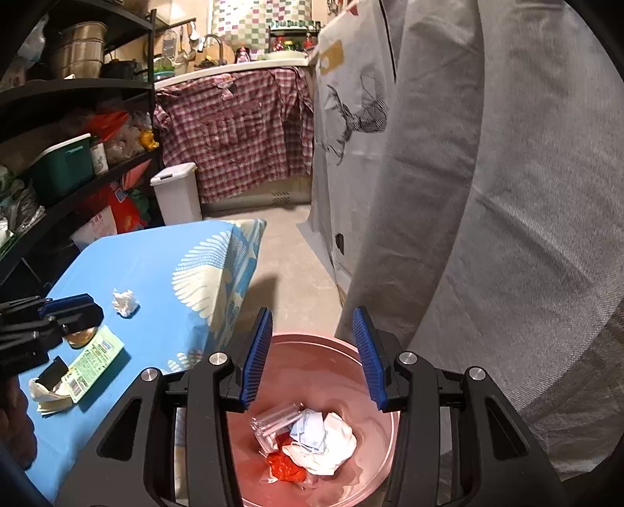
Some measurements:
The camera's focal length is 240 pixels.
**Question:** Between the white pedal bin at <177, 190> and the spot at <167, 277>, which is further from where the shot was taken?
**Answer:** white pedal bin at <177, 190>

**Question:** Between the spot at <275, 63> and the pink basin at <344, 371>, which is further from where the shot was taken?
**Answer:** spot at <275, 63>

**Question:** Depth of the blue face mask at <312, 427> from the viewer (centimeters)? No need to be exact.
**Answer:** 35

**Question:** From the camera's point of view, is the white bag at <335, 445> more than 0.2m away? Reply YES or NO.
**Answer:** YES.

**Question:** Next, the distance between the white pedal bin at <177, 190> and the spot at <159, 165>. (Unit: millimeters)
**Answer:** 287

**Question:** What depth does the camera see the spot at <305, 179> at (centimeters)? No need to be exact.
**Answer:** 127

